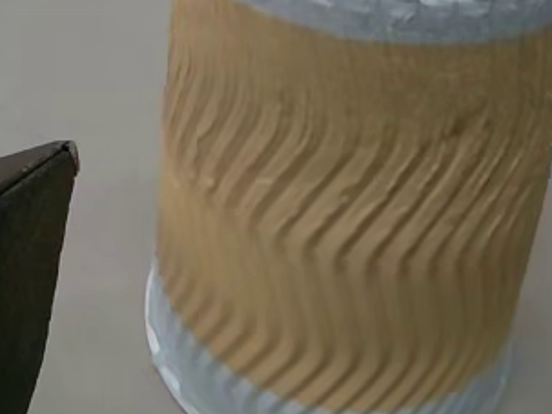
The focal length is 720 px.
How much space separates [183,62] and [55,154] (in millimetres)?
22

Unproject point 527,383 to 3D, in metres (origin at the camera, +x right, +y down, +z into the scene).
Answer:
(0.043, 0.030, 0.130)

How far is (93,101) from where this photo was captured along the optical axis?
180 millimetres

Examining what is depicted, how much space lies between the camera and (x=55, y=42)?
0.647ft

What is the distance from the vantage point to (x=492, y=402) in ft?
0.41

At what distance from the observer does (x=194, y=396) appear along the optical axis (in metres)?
0.12

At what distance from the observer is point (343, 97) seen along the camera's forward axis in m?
0.09

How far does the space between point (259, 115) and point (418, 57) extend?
21 mm

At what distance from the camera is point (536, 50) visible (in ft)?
0.29

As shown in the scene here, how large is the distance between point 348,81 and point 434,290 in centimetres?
3.5

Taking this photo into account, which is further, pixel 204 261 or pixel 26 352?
pixel 204 261

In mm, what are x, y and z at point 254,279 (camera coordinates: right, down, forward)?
(-3, 10, 105)

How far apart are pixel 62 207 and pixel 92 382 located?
0.126ft

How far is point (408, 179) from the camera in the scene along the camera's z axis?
9.2cm

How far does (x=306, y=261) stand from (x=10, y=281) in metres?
0.04

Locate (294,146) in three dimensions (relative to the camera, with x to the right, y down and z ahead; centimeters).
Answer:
(0.2, -0.8, 9.1)

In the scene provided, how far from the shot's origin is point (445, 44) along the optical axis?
8.1 centimetres

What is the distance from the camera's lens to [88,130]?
0.564 ft

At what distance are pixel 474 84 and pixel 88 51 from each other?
0.14m
